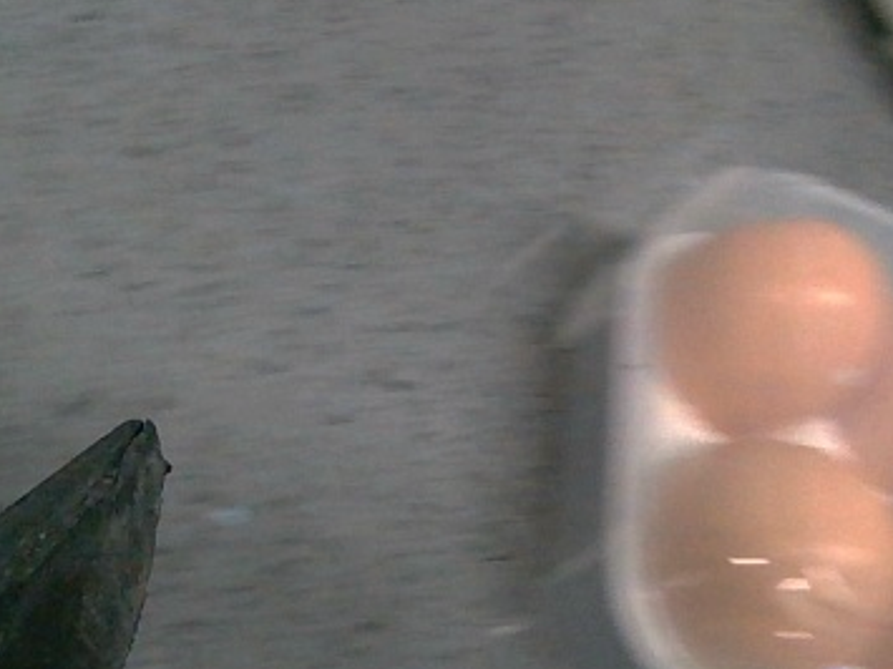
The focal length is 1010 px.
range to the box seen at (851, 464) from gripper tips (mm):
92
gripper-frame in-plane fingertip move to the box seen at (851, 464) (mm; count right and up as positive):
(55, -48)
